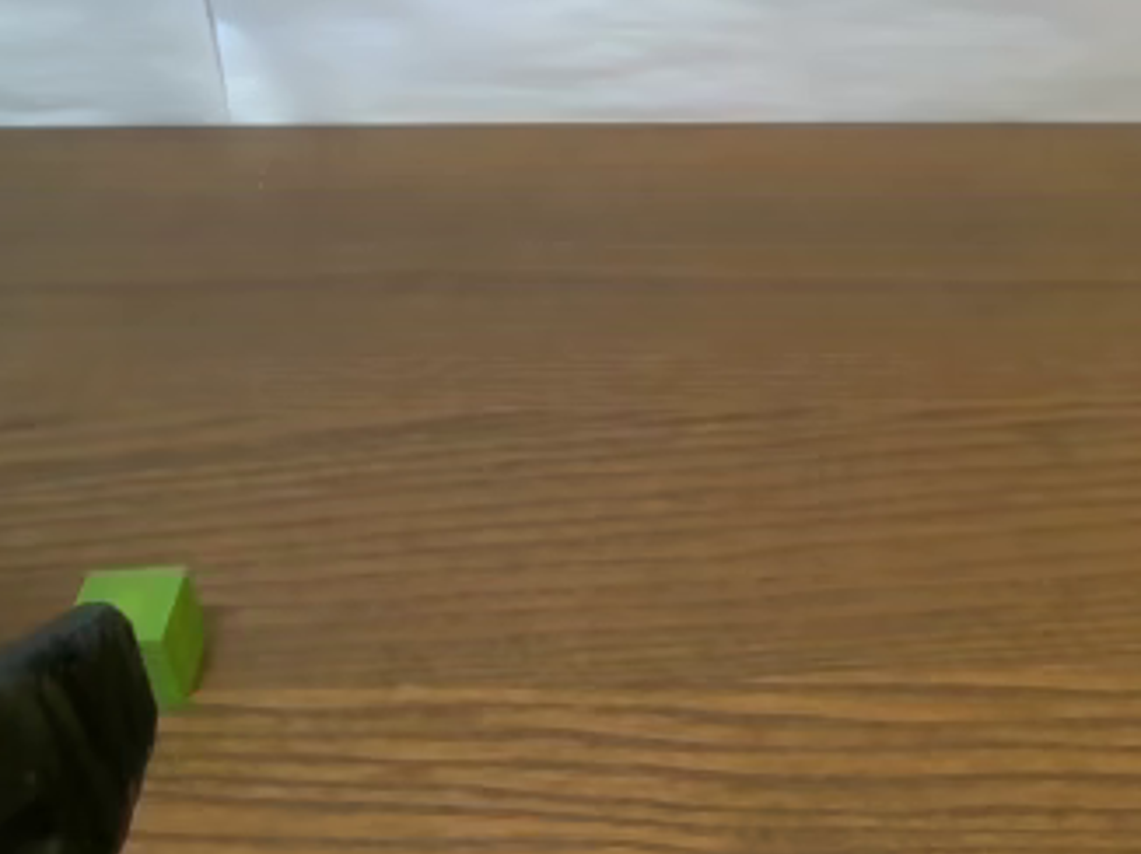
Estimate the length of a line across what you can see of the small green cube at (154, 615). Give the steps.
True size ≈ 3.4 cm
Endpoints: (120, 572), (198, 671)
Size in pixels = √((198 - 120)² + (671 - 572)²) = 126 px
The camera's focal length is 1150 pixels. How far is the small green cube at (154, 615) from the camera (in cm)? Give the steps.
Distance from the camera = focal length · true size / size in pixels = 1150 · 3.4 / 126 = 31.0 cm
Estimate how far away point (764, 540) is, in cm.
35.7
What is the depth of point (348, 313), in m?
0.462
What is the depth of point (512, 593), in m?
0.338
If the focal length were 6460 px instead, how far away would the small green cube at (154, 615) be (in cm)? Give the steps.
Distance from the camera = focal length · true size / size in pixels = 6460 · 3.4 / 126 = 174.3 cm
